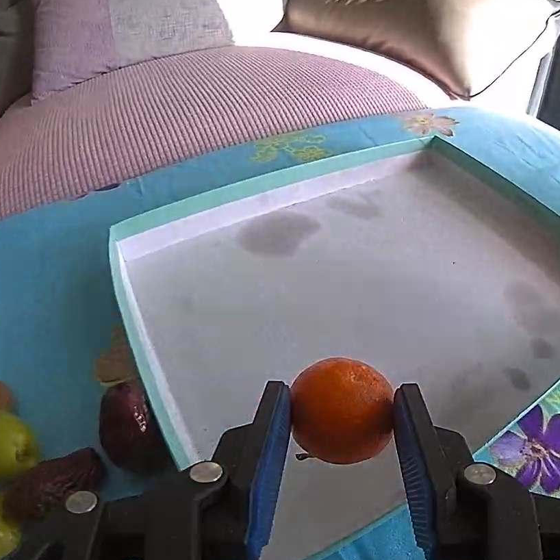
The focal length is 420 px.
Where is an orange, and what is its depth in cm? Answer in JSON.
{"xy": [343, 420], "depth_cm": 11.2}
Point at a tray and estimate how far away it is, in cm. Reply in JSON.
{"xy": [404, 259], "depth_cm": 28.4}
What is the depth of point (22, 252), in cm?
26.8
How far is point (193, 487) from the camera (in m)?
0.071
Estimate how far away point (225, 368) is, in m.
0.214
